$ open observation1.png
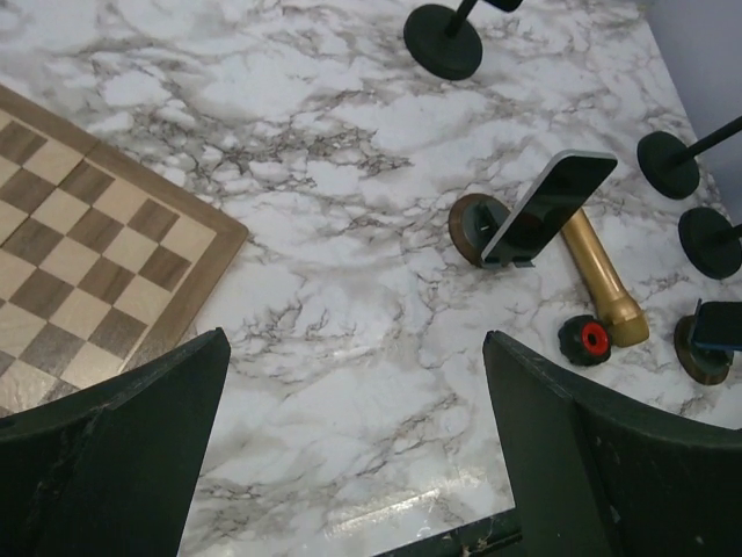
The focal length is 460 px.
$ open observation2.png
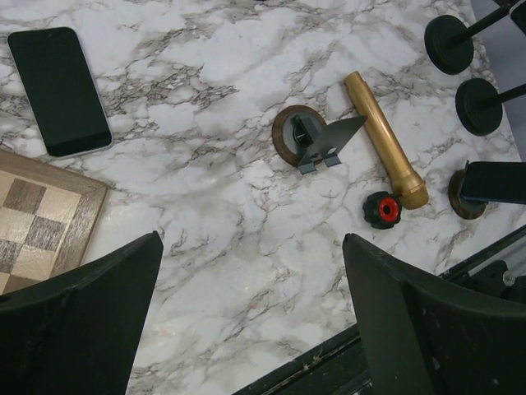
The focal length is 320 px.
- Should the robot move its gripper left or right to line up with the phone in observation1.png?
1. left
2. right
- 2
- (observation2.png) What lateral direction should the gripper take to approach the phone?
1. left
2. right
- 1
